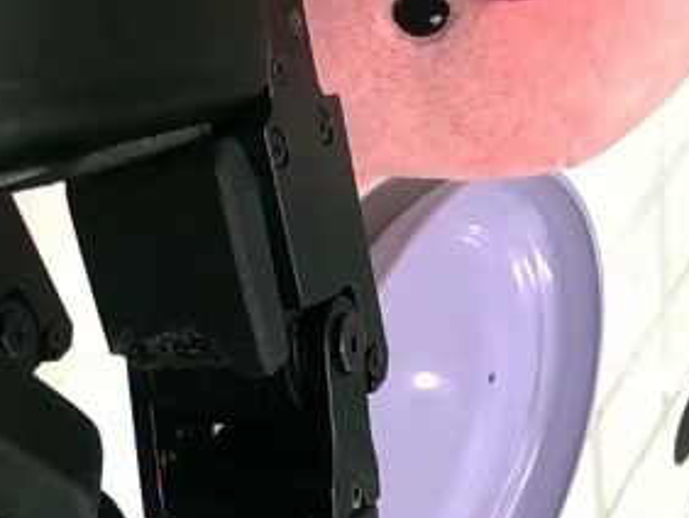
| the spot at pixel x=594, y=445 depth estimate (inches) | 20.1 |
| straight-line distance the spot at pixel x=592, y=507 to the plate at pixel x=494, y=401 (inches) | 7.4 |
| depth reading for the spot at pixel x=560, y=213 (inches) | 13.8 |
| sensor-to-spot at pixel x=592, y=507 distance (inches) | 20.9 |
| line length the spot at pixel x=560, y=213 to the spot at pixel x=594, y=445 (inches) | 8.0 |
